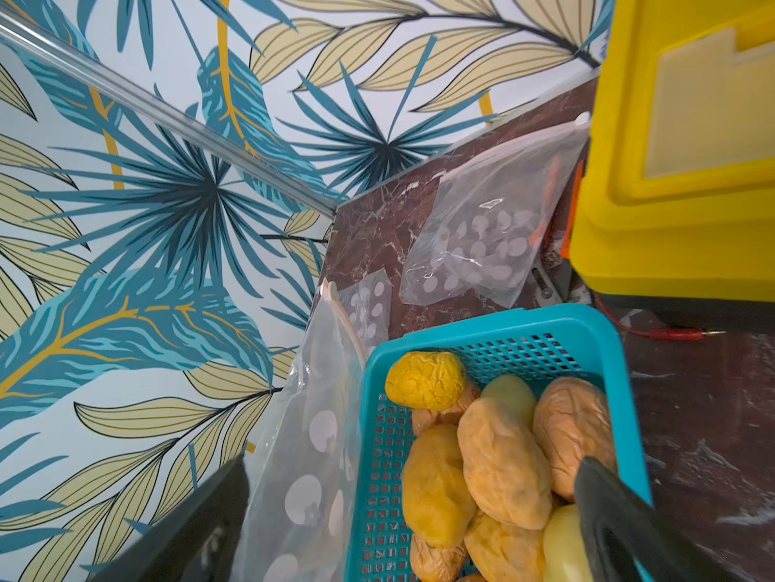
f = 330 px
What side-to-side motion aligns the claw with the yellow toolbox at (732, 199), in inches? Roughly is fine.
Approximately 5 inches right.
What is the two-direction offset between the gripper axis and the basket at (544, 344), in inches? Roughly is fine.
Shift 4 inches right and 3 inches down.
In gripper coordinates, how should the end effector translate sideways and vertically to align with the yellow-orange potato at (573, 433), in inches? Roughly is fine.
Move 5 inches right and 5 inches down.
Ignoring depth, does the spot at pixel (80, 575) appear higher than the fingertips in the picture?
No.
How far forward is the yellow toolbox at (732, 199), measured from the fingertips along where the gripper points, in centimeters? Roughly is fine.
About 7 centimeters along the axis.
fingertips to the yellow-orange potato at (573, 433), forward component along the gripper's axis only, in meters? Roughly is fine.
Around 0.12 meters to go.
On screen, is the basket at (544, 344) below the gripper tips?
No.
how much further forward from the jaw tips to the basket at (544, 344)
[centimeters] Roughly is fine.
Still 16 centimeters.
